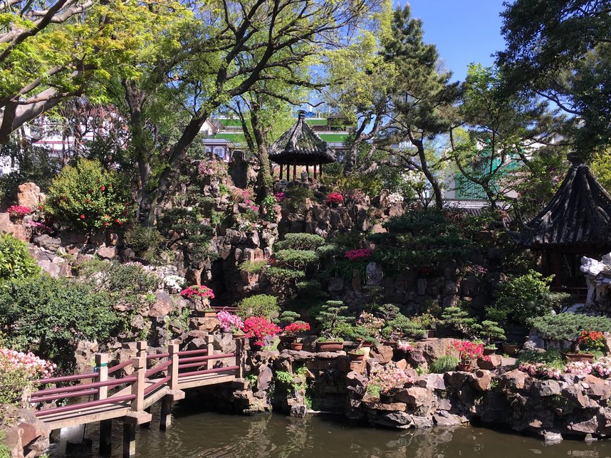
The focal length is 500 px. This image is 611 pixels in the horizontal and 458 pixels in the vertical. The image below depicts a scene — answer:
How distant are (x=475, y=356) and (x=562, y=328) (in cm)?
209

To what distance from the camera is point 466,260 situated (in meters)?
16.8

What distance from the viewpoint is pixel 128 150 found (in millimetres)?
20838

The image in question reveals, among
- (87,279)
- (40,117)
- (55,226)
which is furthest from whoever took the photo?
(40,117)

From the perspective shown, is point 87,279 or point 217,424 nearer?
point 217,424

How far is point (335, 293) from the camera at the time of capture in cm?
1718

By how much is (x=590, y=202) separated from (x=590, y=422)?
7.35 metres

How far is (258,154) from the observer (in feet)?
77.8

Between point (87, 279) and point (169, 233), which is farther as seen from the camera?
point (169, 233)

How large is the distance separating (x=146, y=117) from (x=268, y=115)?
758 cm

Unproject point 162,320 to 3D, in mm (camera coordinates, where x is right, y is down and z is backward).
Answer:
(-3881, 2482, -13701)

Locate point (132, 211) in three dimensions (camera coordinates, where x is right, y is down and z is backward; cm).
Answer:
(-613, -60, -1798)

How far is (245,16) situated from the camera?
1811cm

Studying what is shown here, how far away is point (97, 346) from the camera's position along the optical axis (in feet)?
41.0

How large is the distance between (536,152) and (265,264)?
12.1 meters

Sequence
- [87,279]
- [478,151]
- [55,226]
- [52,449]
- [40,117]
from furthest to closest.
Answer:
[40,117] > [478,151] > [55,226] > [87,279] > [52,449]

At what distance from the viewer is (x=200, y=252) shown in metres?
18.2

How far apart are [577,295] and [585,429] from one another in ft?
17.9

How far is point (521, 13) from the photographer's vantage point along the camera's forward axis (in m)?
15.7

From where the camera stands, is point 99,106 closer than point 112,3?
No

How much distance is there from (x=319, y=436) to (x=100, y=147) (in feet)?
54.4

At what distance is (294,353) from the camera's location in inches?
491

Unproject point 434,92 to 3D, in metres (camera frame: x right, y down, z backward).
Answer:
(5.02, -5.28, -19.61)
